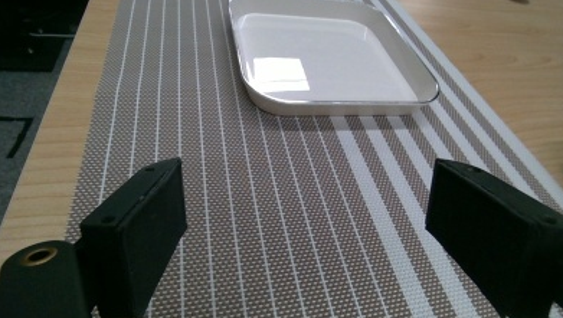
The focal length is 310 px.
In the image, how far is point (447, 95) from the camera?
0.861ft

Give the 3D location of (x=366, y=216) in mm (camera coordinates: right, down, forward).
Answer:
(47, 32, 172)

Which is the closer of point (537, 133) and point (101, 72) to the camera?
point (101, 72)

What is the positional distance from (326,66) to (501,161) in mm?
147

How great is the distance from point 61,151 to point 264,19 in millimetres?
202

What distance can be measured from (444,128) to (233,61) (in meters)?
0.167

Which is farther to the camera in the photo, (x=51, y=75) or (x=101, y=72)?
(x=51, y=75)

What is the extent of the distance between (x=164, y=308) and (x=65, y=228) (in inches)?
2.35

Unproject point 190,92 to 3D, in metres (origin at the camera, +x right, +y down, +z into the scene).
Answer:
(-0.061, -0.045, 0.209)

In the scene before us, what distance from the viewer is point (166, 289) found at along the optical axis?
0.132m

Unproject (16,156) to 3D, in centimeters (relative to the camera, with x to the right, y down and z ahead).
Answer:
(-73.4, -0.8, 85.2)

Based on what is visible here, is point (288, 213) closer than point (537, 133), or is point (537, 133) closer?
point (288, 213)

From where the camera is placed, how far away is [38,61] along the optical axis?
3.530 ft

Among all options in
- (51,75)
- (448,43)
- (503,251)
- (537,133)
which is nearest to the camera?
(503,251)

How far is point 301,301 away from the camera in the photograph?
0.139 metres

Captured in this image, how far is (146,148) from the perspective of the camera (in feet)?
0.573

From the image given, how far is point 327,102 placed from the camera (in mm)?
204

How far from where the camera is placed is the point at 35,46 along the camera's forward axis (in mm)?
1118

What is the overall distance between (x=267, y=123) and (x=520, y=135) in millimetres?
202

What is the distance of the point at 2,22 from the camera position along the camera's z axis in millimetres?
1150

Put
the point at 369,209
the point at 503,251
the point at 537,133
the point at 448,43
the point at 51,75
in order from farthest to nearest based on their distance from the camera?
the point at 51,75 → the point at 448,43 → the point at 537,133 → the point at 369,209 → the point at 503,251

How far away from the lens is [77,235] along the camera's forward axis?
0.139m

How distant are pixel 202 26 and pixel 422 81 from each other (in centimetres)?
18.7
